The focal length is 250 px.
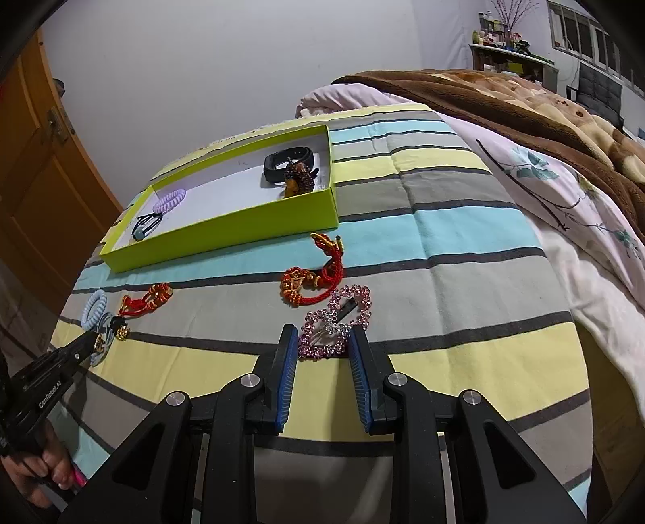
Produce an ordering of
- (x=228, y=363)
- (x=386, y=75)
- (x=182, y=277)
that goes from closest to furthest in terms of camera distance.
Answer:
(x=228, y=363) < (x=182, y=277) < (x=386, y=75)

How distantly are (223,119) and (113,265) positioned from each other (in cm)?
116.4

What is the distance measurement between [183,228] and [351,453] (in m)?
0.193

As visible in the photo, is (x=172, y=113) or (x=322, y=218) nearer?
(x=322, y=218)

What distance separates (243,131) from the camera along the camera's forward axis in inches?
44.50

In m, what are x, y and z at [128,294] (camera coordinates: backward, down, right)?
(-0.199, 0.024, -0.199)

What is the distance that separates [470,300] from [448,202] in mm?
88

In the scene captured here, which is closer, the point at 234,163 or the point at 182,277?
the point at 182,277

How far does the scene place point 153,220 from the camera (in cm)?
27.9

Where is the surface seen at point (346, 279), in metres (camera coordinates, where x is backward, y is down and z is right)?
(-0.153, 0.005, 0.016)

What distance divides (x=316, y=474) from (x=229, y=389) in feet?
0.212

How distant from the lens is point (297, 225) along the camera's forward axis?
0.180 metres

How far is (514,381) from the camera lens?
8.6 cm

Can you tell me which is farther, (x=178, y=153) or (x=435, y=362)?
(x=178, y=153)

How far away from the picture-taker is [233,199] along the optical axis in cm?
24.8

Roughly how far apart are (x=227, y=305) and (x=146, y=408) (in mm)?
99

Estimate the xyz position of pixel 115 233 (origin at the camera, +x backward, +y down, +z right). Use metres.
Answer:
(-0.236, -0.047, -0.264)

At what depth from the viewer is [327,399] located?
110 mm

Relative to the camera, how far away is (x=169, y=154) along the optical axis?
3.354 ft

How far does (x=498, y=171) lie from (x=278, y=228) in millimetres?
349

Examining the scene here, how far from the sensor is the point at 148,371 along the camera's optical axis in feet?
0.455

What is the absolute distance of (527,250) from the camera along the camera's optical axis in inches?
5.01

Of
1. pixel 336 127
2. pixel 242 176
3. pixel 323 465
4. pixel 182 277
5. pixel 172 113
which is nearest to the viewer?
pixel 323 465
